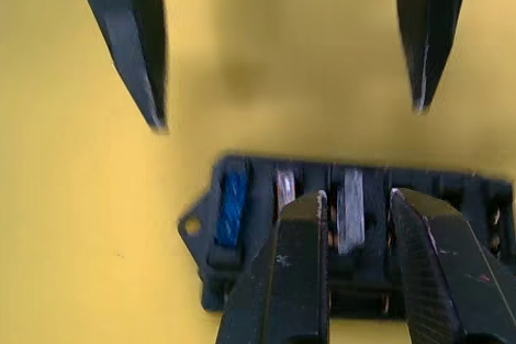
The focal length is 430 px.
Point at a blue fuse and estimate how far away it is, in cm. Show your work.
Pixel: (235, 190)
Opposite edges: (225, 246), (238, 172)
Size in pixels = √((238 - 225)² + (246 - 172)²) = 75 px
True size ≈ 2.3 cm
Distance = focal length · true size / size in pixels = 430 · 2.3 / 75 = 13.2 cm
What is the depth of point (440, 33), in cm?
12.1
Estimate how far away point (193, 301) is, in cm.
13.6
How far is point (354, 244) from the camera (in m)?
0.127
